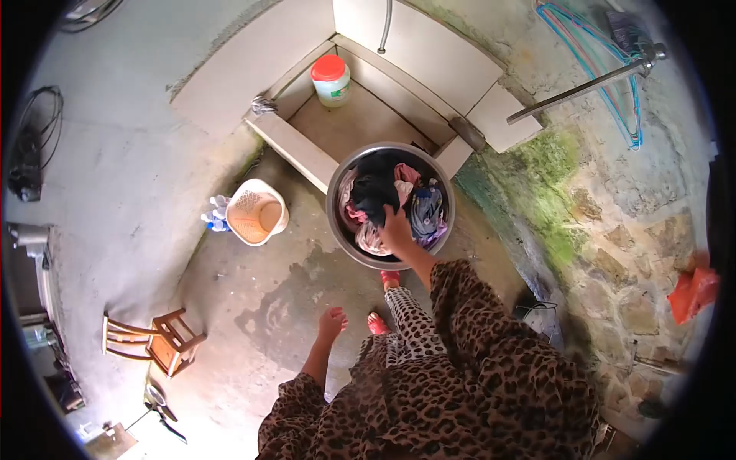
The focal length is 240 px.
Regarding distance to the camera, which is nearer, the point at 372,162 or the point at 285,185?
the point at 372,162

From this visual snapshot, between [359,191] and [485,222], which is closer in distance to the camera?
[359,191]

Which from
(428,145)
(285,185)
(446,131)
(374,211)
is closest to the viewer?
(374,211)

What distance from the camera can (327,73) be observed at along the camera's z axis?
88.6cm

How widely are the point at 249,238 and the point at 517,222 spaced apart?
4.966 ft

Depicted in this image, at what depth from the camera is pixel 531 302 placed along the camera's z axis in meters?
1.24

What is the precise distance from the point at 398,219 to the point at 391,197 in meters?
0.12

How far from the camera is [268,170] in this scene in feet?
4.25

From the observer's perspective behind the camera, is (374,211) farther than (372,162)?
No

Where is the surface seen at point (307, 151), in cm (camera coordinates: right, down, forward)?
(-24.5, -27.0, 93.7)

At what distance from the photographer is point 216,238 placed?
4.097 feet

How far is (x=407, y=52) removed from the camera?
31.39 inches

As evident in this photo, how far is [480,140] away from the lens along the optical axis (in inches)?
35.44

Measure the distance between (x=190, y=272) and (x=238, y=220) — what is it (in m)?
0.72

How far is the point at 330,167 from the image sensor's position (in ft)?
3.07

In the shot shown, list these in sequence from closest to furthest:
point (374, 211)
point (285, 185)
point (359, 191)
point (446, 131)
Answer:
1. point (374, 211)
2. point (359, 191)
3. point (446, 131)
4. point (285, 185)

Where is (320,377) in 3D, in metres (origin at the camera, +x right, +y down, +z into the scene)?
(-0.100, 0.356, 0.425)

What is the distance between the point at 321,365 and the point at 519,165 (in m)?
1.11

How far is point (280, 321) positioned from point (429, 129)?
4.381ft

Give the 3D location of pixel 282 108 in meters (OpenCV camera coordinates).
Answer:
(-0.404, -0.522, 1.007)

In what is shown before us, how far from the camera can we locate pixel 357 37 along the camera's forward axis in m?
0.90

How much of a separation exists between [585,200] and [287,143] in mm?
1313

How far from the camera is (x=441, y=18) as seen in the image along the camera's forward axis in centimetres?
57.6
